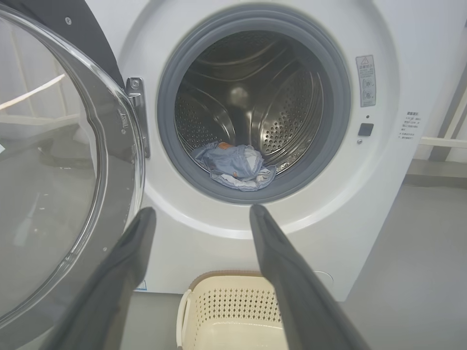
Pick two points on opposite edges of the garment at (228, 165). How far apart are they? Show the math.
Actual size ≈ 18.3 cm
Endpoints: (197, 162), (275, 171)
Size in the image = √((275 − 197)² + (171 − 162)²) = 79 px
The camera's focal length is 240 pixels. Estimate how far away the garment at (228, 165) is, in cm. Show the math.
Distance from the camera = focal length × actual size / size in the image = 240 × 18.3 / 79 = 55.6 cm
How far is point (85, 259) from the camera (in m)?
0.32
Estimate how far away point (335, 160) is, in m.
0.46
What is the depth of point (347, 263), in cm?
55.2
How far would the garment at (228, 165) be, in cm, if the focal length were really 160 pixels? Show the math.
Distance from the camera = focal length × actual size / size in the image = 160 × 18.3 / 79 = 37.1 cm
